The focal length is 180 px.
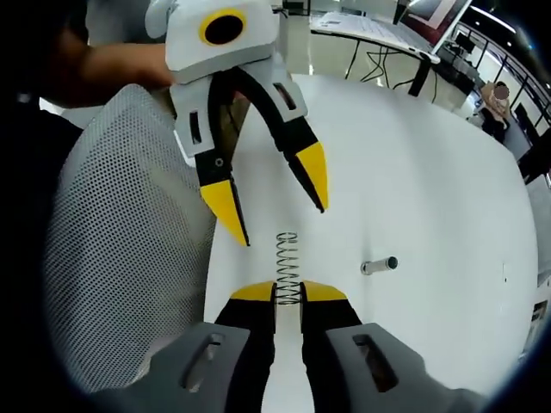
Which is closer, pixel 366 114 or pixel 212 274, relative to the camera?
pixel 212 274

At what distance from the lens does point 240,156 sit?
0.254 meters

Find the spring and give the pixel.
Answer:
(287, 262)

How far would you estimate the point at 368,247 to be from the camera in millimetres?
193

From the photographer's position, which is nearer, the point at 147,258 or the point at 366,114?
the point at 147,258

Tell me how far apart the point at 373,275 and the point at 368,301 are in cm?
3.1

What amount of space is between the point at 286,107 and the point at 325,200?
0.239 feet

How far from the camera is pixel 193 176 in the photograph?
0.692 ft

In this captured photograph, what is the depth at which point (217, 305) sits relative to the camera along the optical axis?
0.171 metres

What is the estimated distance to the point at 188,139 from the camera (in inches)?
4.19

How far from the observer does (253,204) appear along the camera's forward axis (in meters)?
0.220

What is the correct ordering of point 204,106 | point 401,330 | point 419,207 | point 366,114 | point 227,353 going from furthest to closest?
point 366,114 → point 419,207 → point 401,330 → point 204,106 → point 227,353

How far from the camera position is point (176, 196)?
7.38 inches

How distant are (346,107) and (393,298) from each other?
32.0cm

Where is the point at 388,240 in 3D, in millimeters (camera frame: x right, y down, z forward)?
(131, 47, 194)

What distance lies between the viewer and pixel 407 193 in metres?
0.219

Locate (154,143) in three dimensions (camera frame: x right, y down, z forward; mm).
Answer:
(-133, -62, 148)

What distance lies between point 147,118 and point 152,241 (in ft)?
0.422
